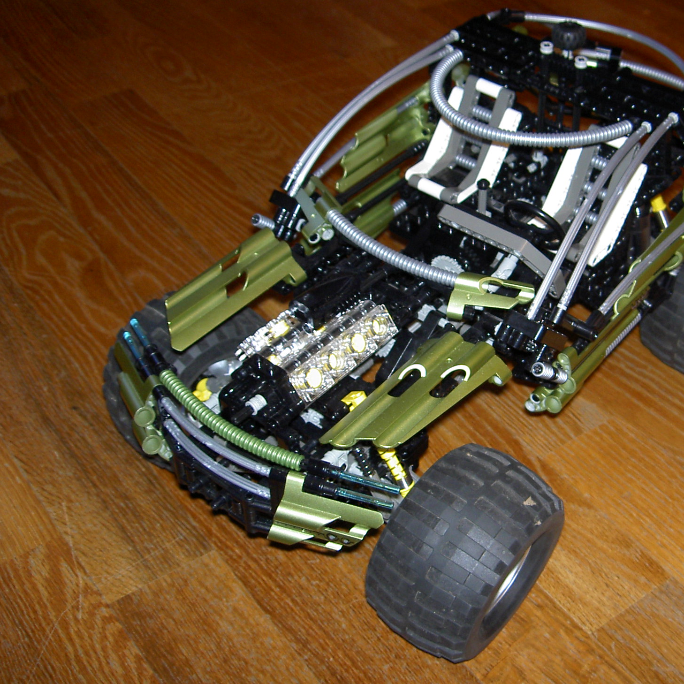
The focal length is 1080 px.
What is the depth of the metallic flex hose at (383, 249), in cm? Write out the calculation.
Opposite edges: (326, 217), (453, 285)
True span ≈ 7.6 cm
Apparent span = √((453 − 326)² + (285 − 217)²) = 144 px
Distance = focal length × true span ÷ apparent span = 1080 × 7.6 ÷ 144 = 57.0 cm
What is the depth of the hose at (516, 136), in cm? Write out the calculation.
Opposite edges: (439, 62), (621, 137)
True span ≈ 9.9 cm
Apparent span = √((621 − 439)² + (137 − 62)²) = 197 px
Distance = focal length × true span ÷ apparent span = 1080 × 9.9 ÷ 197 = 54.3 cm
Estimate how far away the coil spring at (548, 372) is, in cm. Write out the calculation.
Opposite edges: (530, 367), (567, 379)
True span ≈ 1.9 cm
Apparent span = √((567 − 530)² + (379 − 367)²) = 39 px
Distance = focal length × true span ÷ apparent span = 1080 × 1.9 ÷ 39 = 52.6 cm
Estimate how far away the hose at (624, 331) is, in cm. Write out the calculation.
Opposite edges: (640, 312), (605, 356)
True span ≈ 2.9 cm
Apparent span = √((640 − 605)² + (356 − 312)²) = 56 px
Distance = focal length × true span ÷ apparent span = 1080 × 2.9 ÷ 56 = 55.9 cm
